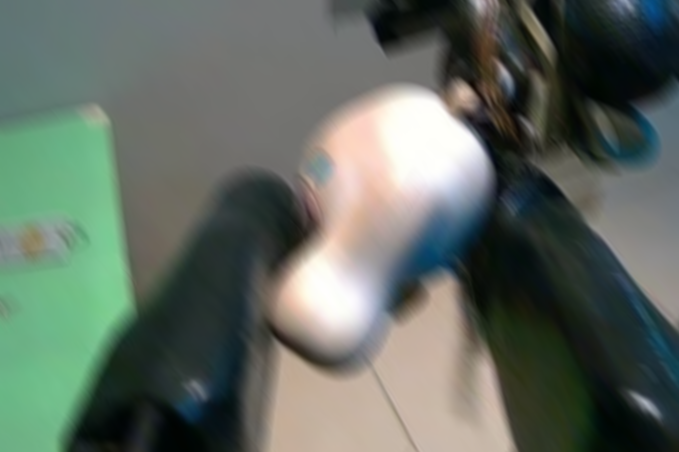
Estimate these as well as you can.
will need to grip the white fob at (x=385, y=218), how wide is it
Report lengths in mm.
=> 25 mm
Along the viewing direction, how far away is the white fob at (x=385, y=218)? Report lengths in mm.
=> 78 mm
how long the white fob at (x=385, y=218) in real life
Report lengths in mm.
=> 37 mm
